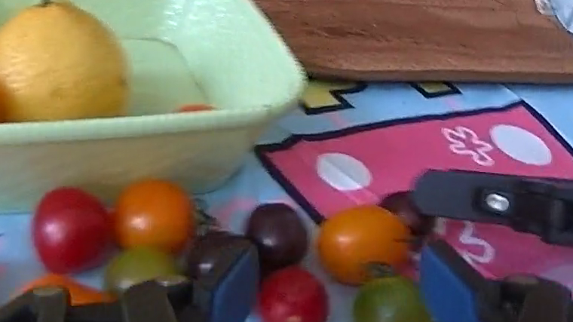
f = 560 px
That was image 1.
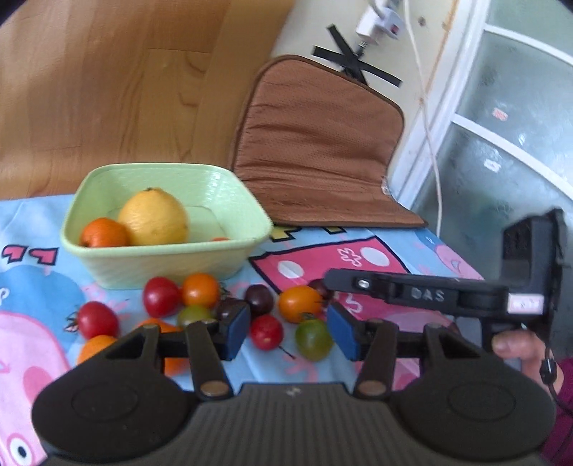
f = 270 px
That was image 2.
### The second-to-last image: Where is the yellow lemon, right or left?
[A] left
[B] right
[A]

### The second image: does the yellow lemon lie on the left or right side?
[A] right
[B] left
[B]

